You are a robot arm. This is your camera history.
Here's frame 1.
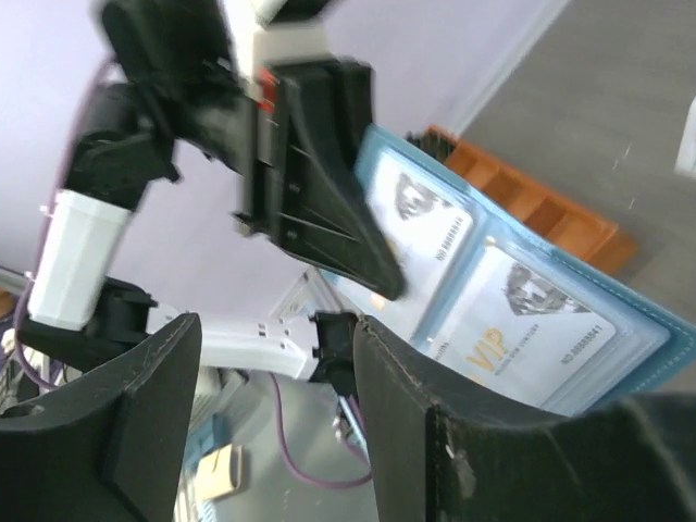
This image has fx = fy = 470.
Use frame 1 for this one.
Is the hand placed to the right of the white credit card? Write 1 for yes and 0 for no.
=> 0
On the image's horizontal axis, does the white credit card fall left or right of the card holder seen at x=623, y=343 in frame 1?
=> left
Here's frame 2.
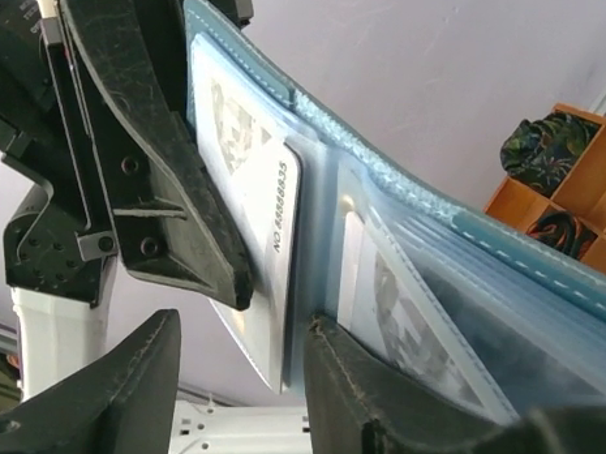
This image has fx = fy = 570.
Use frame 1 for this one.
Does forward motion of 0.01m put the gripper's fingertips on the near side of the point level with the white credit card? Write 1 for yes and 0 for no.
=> 1
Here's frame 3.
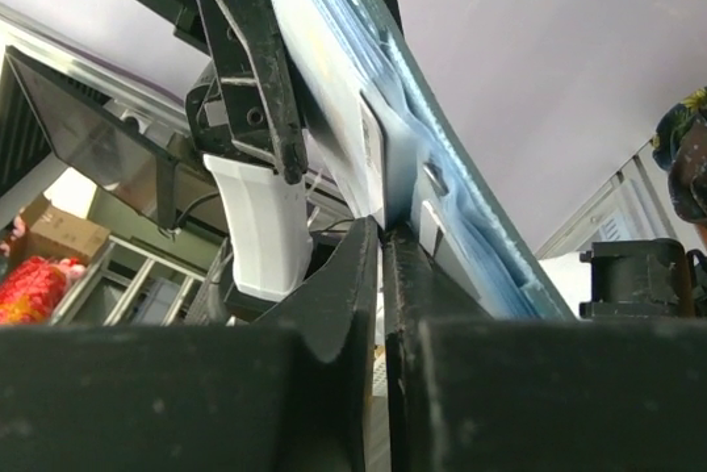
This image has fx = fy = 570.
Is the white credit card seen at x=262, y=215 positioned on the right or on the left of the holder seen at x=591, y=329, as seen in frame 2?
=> left
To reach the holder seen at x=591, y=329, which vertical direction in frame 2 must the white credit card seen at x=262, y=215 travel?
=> down
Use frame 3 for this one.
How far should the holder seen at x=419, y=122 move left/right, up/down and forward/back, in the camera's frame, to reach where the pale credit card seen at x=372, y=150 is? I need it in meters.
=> left 0.010m, down 0.005m, forward 0.013m
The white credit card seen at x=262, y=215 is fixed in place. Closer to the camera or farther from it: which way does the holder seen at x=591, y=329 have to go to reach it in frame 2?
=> farther
